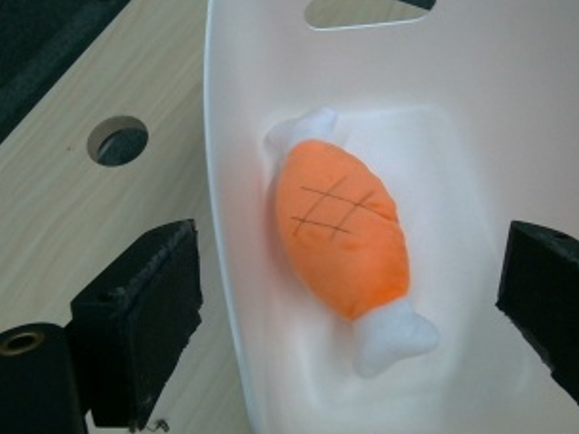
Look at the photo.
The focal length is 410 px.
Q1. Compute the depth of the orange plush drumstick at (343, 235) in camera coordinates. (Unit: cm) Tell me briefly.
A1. Somewhere near 23.7 cm.

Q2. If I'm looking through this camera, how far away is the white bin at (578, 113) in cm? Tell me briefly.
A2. Maybe 21.1 cm.

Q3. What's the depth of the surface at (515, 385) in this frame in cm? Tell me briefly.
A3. Estimated at 25.3 cm.

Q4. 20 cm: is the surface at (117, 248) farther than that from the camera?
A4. Yes

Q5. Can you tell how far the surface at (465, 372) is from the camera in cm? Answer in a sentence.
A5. The depth is 25.6 cm.

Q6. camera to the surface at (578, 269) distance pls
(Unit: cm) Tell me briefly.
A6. Approximately 7.2 cm.

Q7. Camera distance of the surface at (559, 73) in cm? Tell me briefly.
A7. Roughly 21.8 cm.

